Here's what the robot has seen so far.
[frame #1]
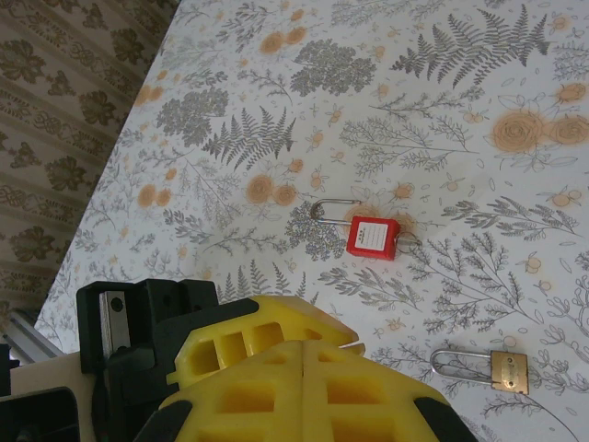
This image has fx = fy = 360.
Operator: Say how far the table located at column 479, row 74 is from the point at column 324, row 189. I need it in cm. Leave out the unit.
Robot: 20.3
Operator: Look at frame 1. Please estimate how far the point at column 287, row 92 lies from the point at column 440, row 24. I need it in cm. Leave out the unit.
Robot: 20.4
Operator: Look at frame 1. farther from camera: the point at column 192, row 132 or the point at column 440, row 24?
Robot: point at column 192, row 132
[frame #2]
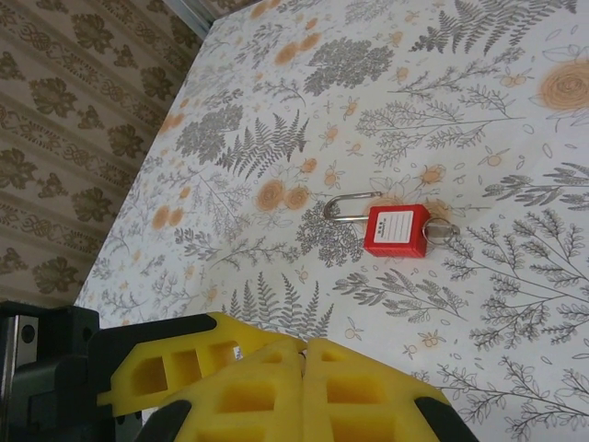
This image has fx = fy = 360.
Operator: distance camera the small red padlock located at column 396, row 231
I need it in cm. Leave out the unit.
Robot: 28.2
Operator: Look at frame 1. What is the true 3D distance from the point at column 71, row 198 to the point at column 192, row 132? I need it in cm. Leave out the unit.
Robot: 31.5
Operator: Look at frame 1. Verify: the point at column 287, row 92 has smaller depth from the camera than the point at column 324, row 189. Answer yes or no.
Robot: no
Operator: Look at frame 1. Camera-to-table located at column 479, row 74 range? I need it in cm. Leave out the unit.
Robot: 37.6
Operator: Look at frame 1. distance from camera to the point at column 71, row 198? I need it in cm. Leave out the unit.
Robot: 68.9
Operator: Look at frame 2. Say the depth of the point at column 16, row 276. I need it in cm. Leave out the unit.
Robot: 59.7
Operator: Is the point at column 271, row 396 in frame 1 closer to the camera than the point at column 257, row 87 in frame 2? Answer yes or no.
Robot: yes
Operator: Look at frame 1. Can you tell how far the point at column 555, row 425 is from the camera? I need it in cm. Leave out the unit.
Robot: 26.7
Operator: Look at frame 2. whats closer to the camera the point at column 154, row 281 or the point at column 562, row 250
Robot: point at column 562, row 250
